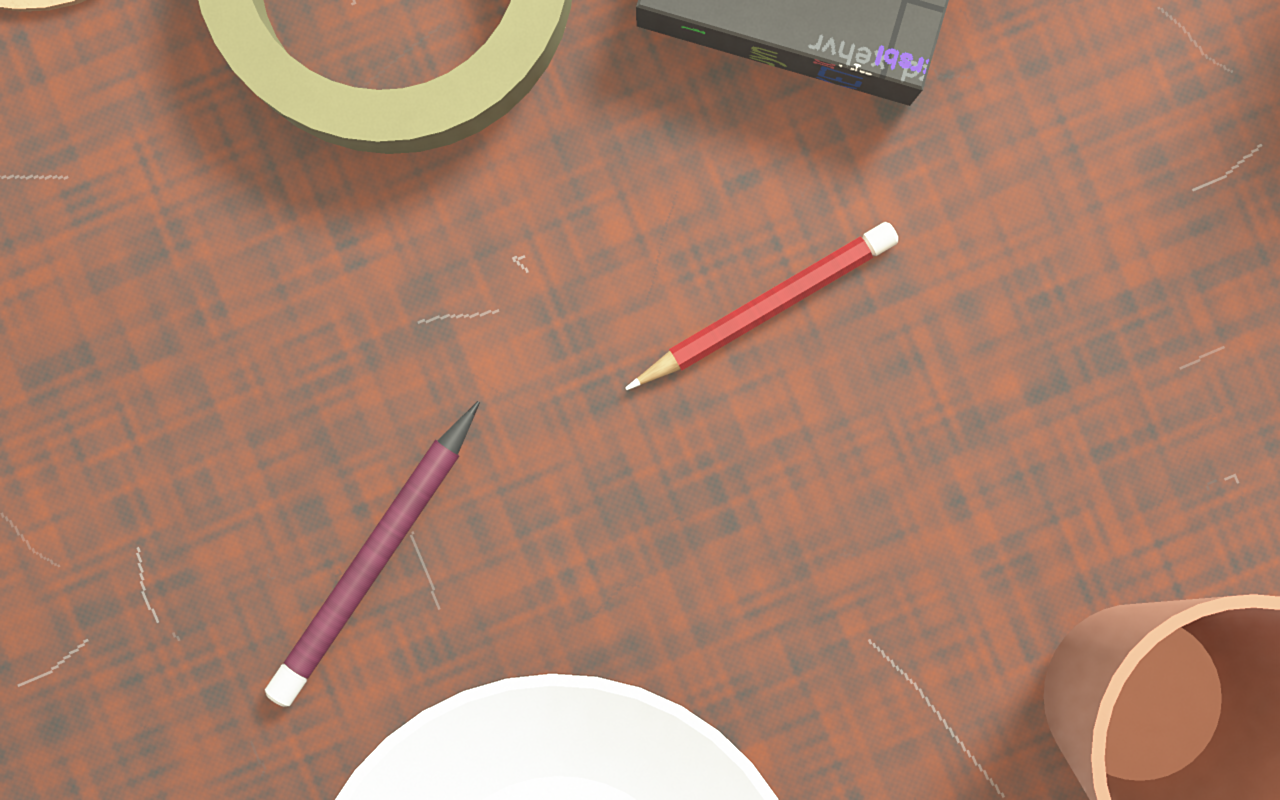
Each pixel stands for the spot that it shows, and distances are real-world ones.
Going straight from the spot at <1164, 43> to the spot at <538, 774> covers 27.4 cm.
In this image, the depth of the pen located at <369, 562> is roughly 55.2 cm.
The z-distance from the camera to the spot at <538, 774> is 55.4 cm.
